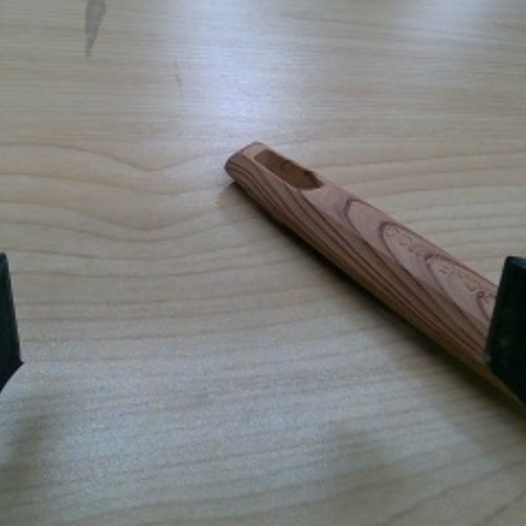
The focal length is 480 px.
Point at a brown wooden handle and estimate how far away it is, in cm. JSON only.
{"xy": [441, 296], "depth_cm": 11.9}
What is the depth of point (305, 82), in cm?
19.6
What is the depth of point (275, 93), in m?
0.189
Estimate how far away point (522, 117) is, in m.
0.199
